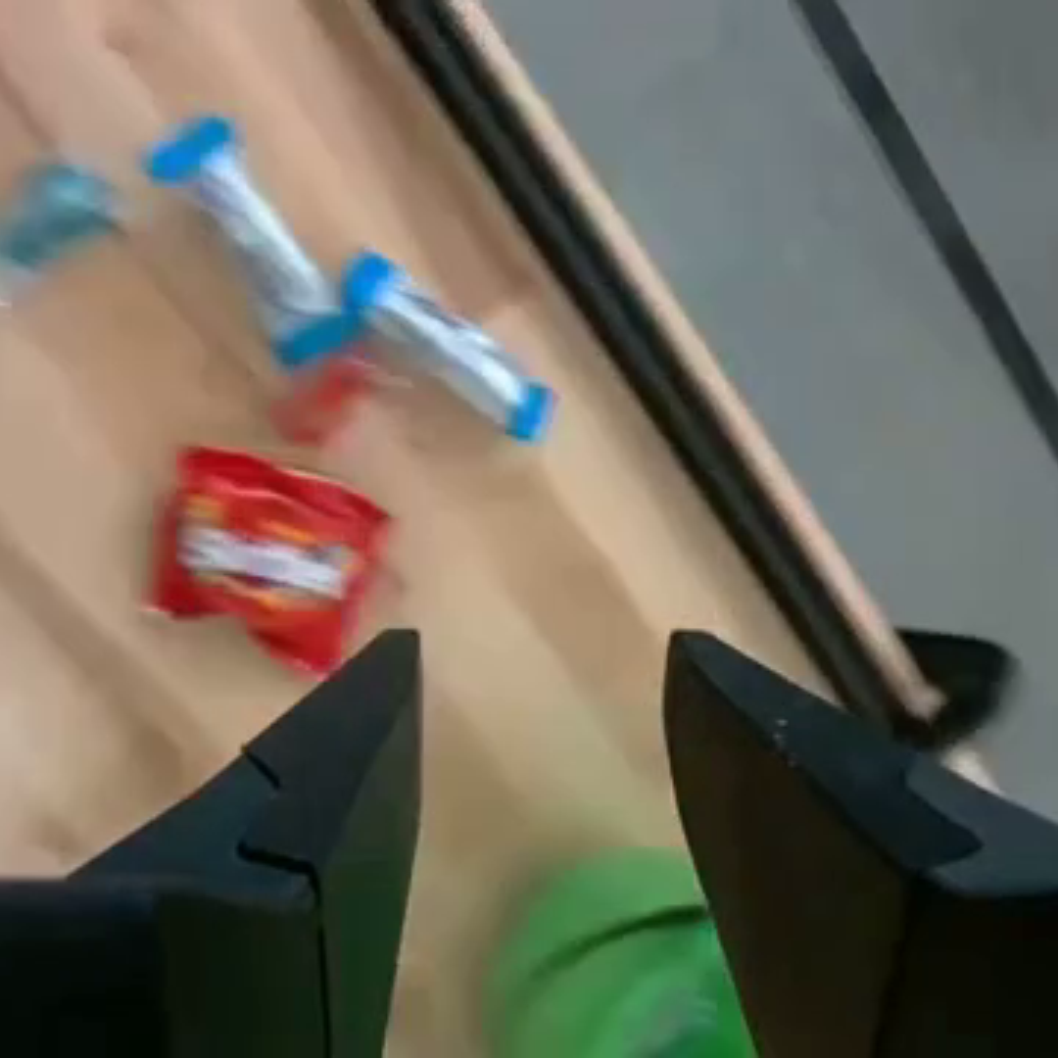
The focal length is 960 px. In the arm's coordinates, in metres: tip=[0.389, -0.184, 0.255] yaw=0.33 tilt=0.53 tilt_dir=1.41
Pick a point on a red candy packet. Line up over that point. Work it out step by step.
Red candy packet: pixel (268, 533)
Going straight down, the gripper lands at: (317, 639)
Gap right in the picture ≈ -0.020 m
Gap up in the picture ≈ 0.037 m
Picture right, in the arm's axes = (cos(yaw), sin(yaw)) = (cos(0.33), sin(0.33)) = (0.946, 0.324)
Picture up, in the arm's axes = (-sin(yaw), cos(yaw)) = (-0.324, 0.946)
Move = gap right × picture right + gap up × picture up = -0.020 × (0.946, 0.324) + 0.037 × (-0.324, 0.946) = (-0.031, 0.029) m
Goal = tip + move = (0.389, -0.184) + (-0.031, 0.029) = (0.358, -0.155) m
Length of the move = √((-0.031)² + 0.029²) = 0.042 m
Lined up to begin with (within 0.02 m)? 0.042 ≥ 0.02, so no
